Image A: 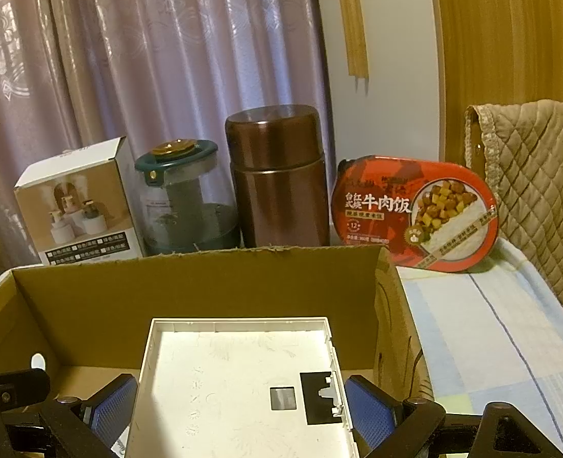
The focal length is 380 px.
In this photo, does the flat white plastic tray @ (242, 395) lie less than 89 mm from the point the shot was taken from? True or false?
false
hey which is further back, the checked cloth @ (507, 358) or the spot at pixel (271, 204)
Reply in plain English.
The spot at pixel (271, 204), by depth.
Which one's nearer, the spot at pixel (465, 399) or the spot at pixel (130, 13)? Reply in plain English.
The spot at pixel (465, 399) is closer.
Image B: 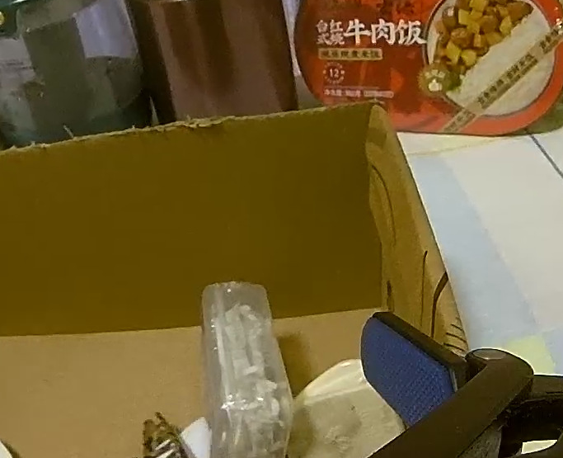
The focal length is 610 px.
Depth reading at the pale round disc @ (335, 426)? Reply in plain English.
Maybe 247 mm.
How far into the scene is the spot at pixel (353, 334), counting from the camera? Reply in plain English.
About 325 mm.
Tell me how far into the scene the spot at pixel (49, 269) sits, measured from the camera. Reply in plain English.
308 mm, roughly.
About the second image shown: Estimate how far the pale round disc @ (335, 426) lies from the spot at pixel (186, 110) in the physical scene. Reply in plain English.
That's roughly 276 mm.
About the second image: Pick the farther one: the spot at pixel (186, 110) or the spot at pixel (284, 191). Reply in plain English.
The spot at pixel (186, 110) is farther.
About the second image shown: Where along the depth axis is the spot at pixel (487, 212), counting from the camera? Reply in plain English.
I'd say 385 mm.
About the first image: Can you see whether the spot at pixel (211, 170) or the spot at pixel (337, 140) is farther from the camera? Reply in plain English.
The spot at pixel (337, 140) sits farther back.
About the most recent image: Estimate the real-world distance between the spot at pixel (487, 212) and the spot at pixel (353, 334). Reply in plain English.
About 130 mm apart.
